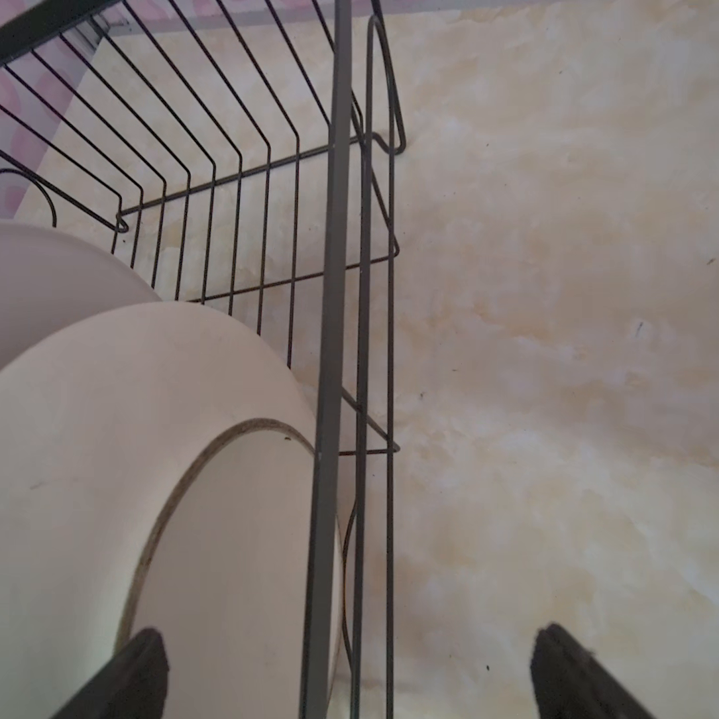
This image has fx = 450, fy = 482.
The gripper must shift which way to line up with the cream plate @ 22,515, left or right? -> I'd say left.
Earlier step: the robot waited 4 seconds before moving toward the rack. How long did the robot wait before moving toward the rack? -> It waited 4 seconds.
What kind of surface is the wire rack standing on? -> A cream, marbled surface
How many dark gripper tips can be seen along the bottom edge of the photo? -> Two
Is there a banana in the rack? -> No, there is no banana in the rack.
